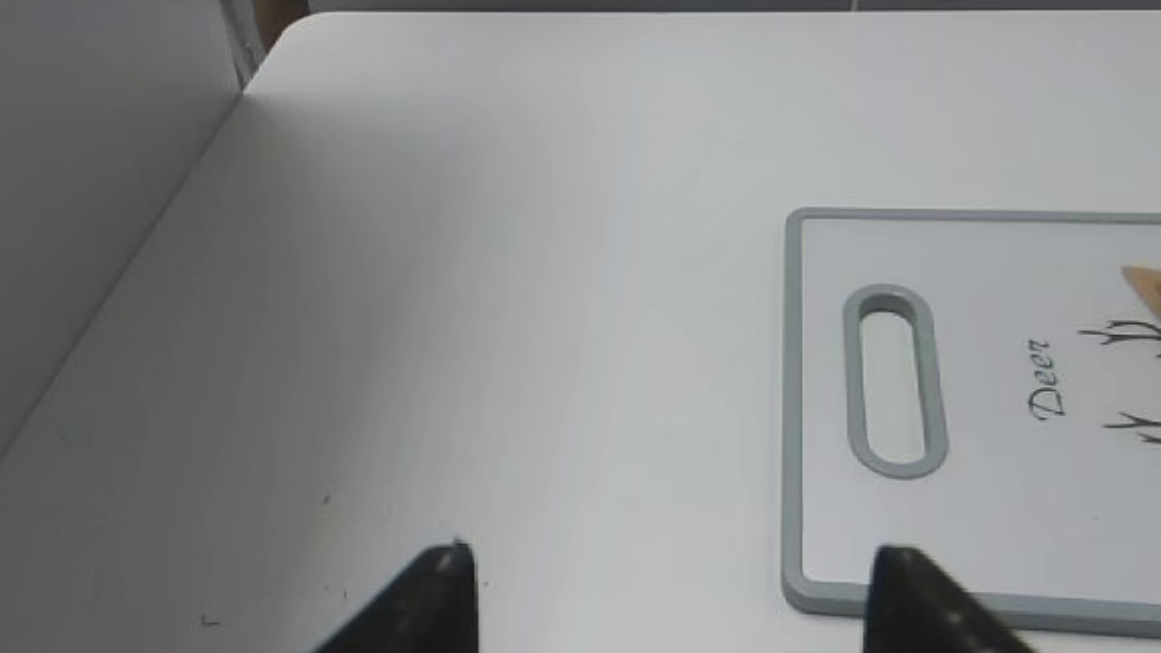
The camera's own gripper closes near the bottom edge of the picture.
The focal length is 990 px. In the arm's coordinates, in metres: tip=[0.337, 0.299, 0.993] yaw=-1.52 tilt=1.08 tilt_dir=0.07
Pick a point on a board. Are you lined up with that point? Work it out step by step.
Board: pixel (1050, 499)
Going straight down, the gripper lands: below the picture
Gap right in the picture ≈ 0.149 m
Gap up in the picture ≈ 0.168 m
Picture right, in the arm's axes = (cos(yaw), sin(yaw)) = (cos(-1.52), sin(-1.52)) = (0.051, -0.999)
Picture up, in the arm's axes = (-sin(yaw), cos(yaw)) = (0.999, 0.051)
Move = gap right * picture right + gap up * picture up = 0.149 * (0.051, -0.999) + 0.168 * (0.999, 0.051) = (0.175, -0.140) m
New position = tip + move = (0.337, 0.299) + (0.175, -0.140) = (0.512, 0.159) m
Distance to move = sqrt(0.175^2 + (-0.140)^2) = 0.224 m
Lined up (within 0.02 m)? 0.224 >= 0.02, so no
